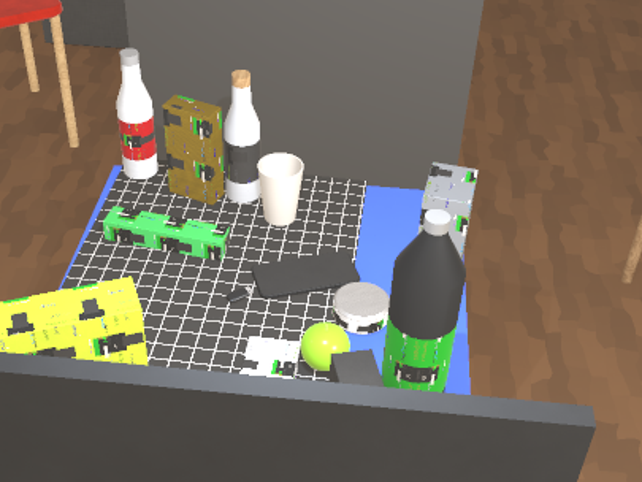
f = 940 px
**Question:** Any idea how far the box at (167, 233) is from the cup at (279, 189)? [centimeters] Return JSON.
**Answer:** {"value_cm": 19}

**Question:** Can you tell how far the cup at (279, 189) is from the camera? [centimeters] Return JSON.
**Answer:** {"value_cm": 152}

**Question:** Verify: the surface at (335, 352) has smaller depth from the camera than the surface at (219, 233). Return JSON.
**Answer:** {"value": true}

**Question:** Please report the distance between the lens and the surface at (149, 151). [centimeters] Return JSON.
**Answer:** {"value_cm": 164}

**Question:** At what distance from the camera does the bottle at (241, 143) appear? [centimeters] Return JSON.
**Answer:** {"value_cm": 154}

